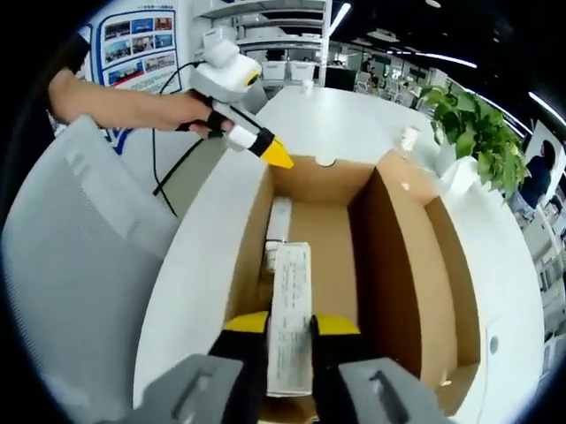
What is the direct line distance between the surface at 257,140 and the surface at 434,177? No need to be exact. 506 mm
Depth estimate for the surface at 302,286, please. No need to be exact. 126 mm
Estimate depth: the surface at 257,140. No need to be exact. 208 mm
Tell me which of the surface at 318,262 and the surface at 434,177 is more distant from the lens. the surface at 434,177
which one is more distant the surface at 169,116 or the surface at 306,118 the surface at 306,118
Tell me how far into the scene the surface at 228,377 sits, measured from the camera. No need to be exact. 48 mm
